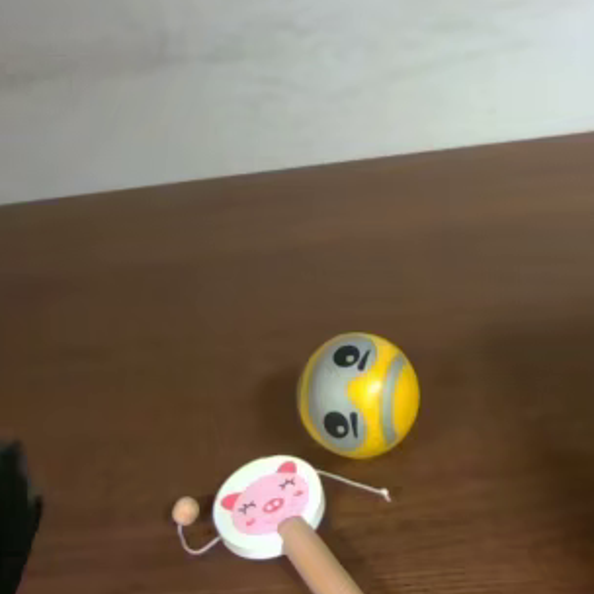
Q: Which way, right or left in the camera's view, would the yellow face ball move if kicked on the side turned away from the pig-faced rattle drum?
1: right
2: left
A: 2
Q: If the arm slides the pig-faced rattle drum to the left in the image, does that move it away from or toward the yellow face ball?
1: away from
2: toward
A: 1
